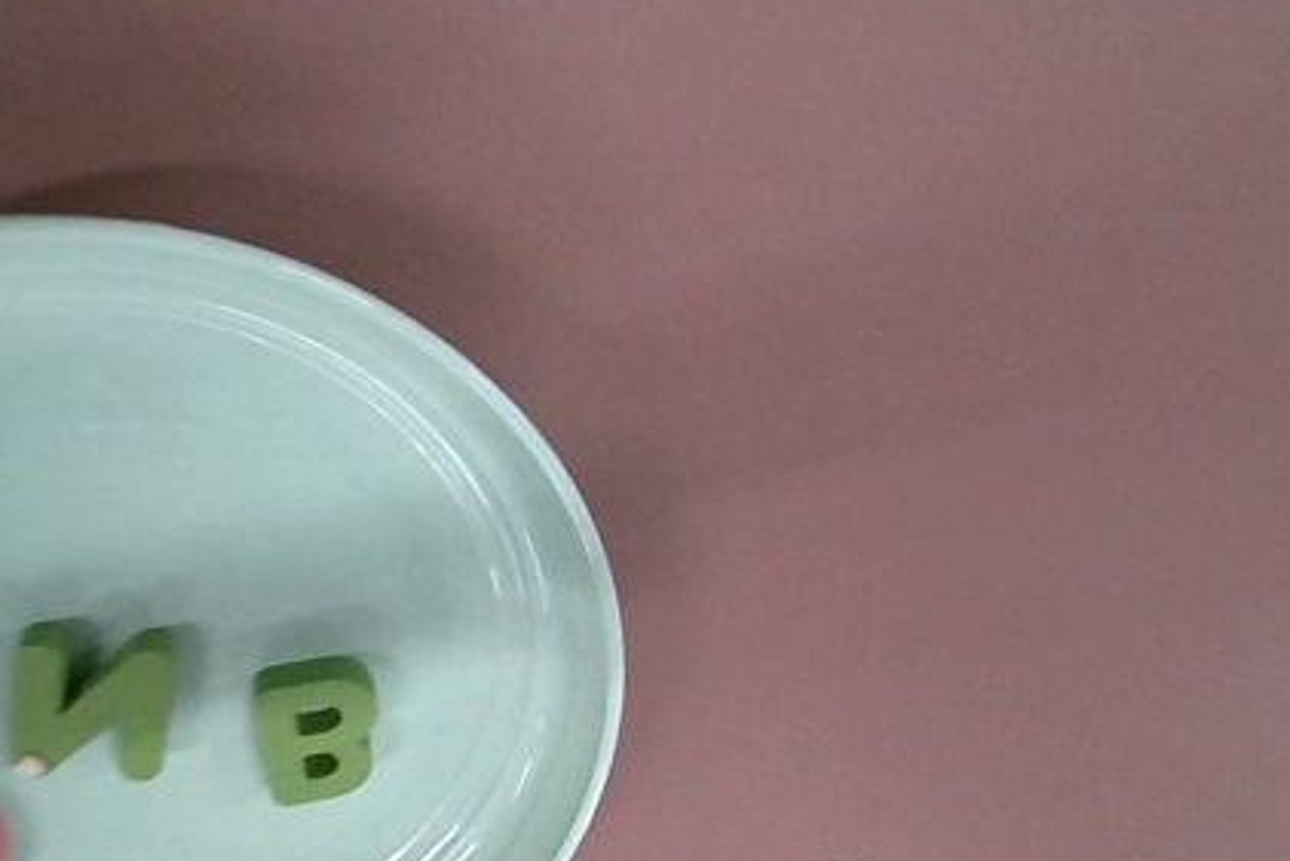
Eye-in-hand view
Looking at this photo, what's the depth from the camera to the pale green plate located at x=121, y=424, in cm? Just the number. 21.7
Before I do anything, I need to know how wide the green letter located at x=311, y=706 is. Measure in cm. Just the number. 2.4
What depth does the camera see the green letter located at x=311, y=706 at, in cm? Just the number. 24.2
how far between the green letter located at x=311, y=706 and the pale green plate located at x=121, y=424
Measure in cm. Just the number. 6.9
